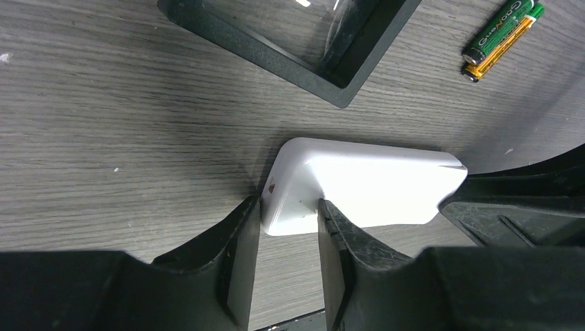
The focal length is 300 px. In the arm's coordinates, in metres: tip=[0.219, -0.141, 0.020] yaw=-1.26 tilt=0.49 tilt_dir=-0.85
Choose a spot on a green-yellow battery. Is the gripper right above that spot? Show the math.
Green-yellow battery: at (494, 32)
Spot straight below the gripper: (286, 202)
Gap right in the image ~ 0.111 m
Gap up in the image ~ 0.068 m
Image right, in the arm's axes = (cos(yaw), sin(yaw)) = (cos(-1.26), sin(-1.26)) = (0.306, -0.952)
Image up, in the arm's axes = (-sin(yaw), cos(yaw)) = (0.952, 0.306)
Move = gap right * image right + gap up * image up = 0.111 * (0.306, -0.952) + 0.068 * (0.952, 0.306) = (0.099, -0.085) m
Goal = tip + move = (0.219, -0.141) + (0.099, -0.085) = (0.318, -0.226) m
Length of the move = sqrt(0.099**2 + (-0.085)**2) = 0.130 m
Lined up (within 0.02 m)? 0.130 >= 0.02, so no
